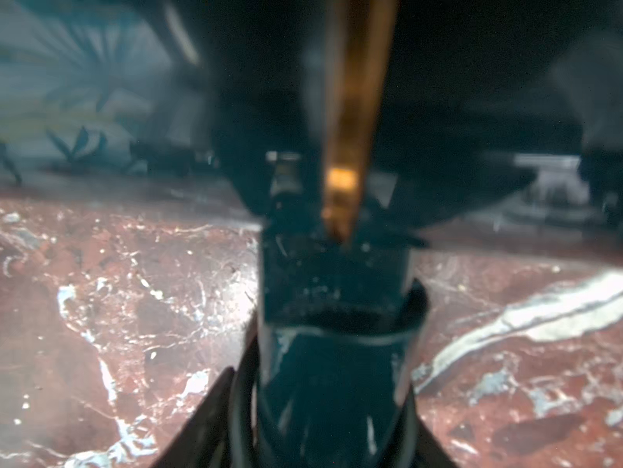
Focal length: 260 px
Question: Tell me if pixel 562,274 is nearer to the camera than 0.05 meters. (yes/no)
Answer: no

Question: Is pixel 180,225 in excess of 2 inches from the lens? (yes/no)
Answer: yes

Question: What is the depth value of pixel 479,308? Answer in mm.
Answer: 86

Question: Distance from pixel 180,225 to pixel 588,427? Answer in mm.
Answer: 153

